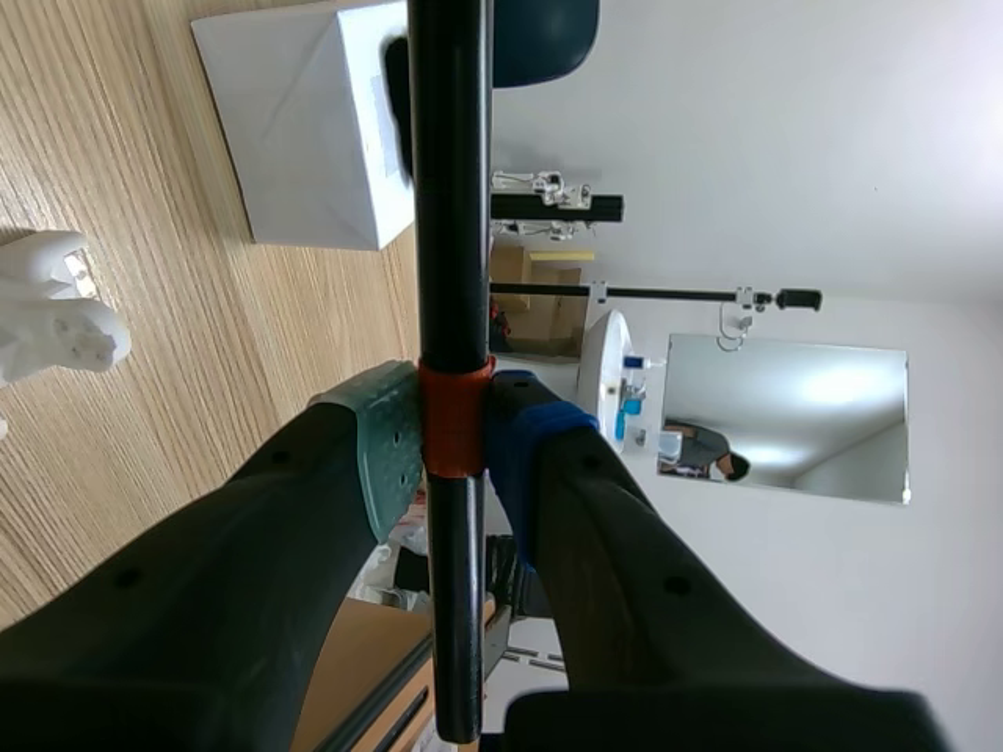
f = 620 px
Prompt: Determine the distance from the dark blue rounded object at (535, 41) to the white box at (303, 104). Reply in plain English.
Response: A string stretched from the dark blue rounded object at (535, 41) to the white box at (303, 104) would measure 62.3cm.

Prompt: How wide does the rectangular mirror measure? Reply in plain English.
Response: The breadth of the rectangular mirror is about 57.1cm.

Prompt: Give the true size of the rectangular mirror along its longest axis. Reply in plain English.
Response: Physically, the rectangular mirror is about 89.9cm in length.

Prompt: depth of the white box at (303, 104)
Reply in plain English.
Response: The camera is separated from the white box at (303, 104) by 28.7cm.

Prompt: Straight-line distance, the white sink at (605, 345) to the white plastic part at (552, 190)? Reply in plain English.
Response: The straight-line distance between the white sink at (605, 345) and the white plastic part at (552, 190) is 61.6cm.

